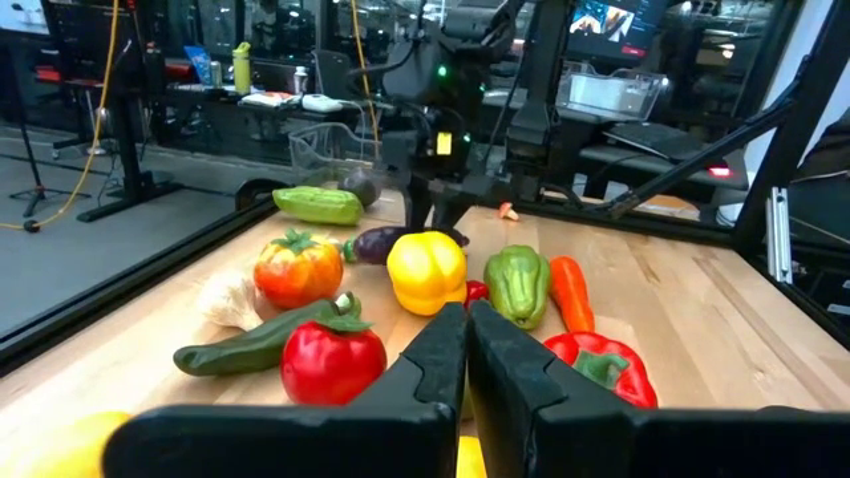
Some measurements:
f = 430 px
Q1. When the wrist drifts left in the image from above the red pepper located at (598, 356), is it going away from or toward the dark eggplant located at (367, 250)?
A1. toward

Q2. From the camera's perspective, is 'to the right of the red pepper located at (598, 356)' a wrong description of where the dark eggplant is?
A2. yes

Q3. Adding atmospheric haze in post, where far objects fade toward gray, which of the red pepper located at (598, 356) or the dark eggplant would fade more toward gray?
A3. the dark eggplant

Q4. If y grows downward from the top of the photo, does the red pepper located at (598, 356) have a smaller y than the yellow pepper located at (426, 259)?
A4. no

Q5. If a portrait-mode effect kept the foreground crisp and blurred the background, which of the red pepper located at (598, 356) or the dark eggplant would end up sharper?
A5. the red pepper

